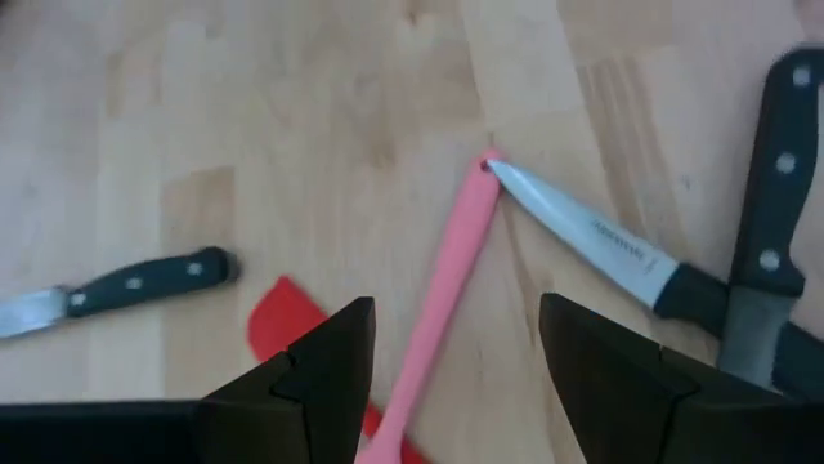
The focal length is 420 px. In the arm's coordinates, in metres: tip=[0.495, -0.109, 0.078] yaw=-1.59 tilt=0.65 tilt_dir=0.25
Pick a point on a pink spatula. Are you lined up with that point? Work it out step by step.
Pink spatula: pixel (444, 272)
Spot straight below the gripper: (474, 327)
Offset right in the picture ≈ -0.011 m
Offset up in the picture ≈ 0.023 m
Picture right, in the arm's axes = (cos(yaw), sin(yaw)) = (cos(-1.59), sin(-1.59)) = (-0.019, -1.000)
Picture up, in the arm's axes = (-sin(yaw), cos(yaw)) = (1.000, -0.019)
Move = offset right * picture right + offset up * picture up = -0.011 * (-0.019, -1.000) + 0.023 * (1.000, -0.019) = (0.023, 0.011) m
Target = tip + move = (0.495, -0.109) + (0.023, 0.011) = (0.518, -0.098) m
Distance to move = sqrt(0.023^2 + 0.011^2) = 0.025 m
Lined up (within 0.02 m)? 0.025 >= 0.02, so no
